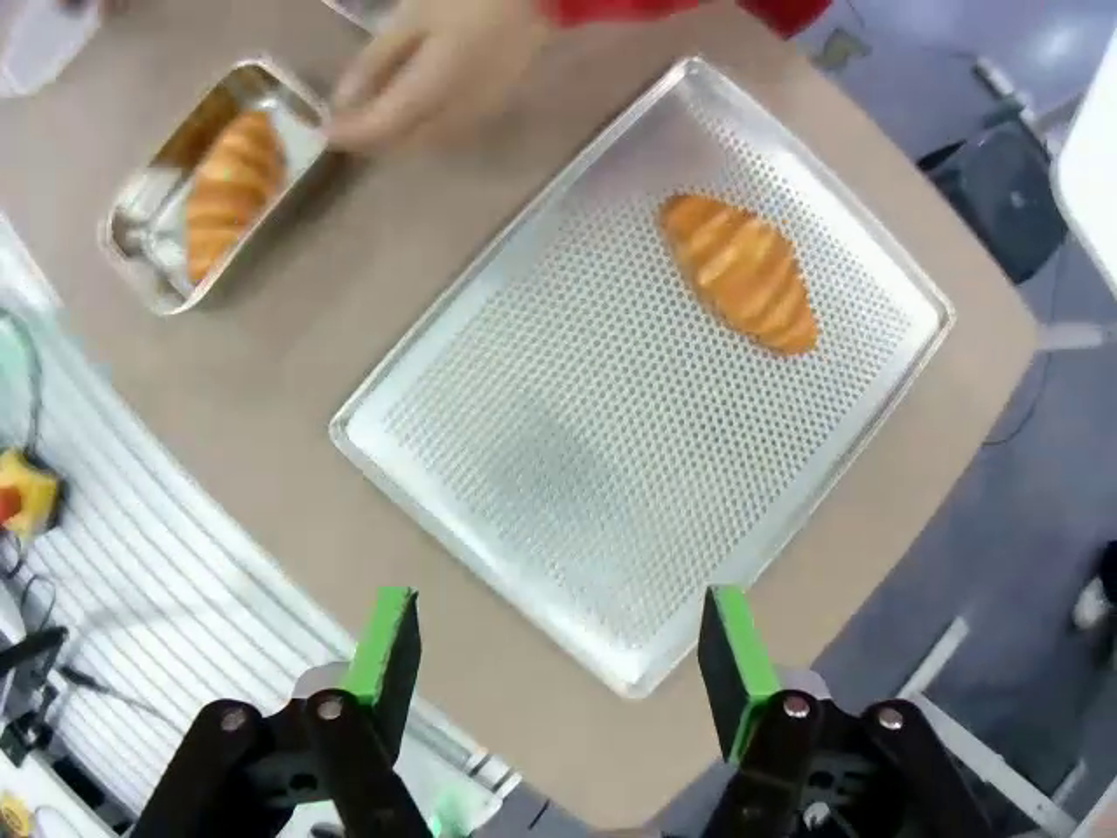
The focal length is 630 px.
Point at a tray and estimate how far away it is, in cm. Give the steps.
Location: (576, 437)
Edges: (501, 233), (809, 512)
Span in the image = √((809 - 501)² + (512 - 233)²) = 416 px
True span ≈ 31.0 cm
Depth = focal length × true span / span in the image = 630 × 31.0 / 416 = 46.9 cm
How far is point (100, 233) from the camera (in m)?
0.433
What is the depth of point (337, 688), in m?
0.103
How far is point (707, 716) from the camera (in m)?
0.465
